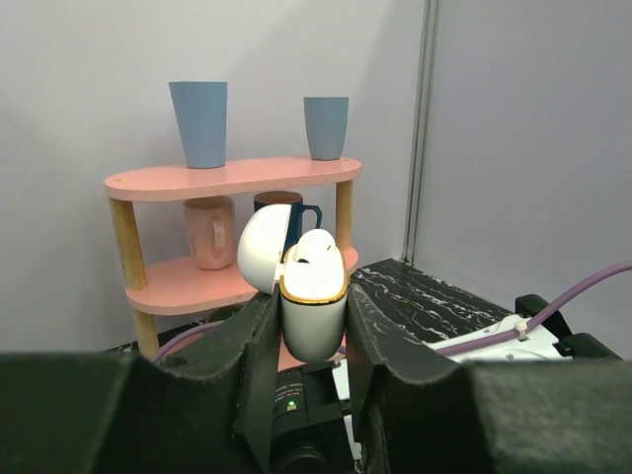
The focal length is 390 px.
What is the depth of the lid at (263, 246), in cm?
12.4
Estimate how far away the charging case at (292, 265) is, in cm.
13.3
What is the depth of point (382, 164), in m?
1.038
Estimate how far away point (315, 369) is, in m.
0.318
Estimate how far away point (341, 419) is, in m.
0.271
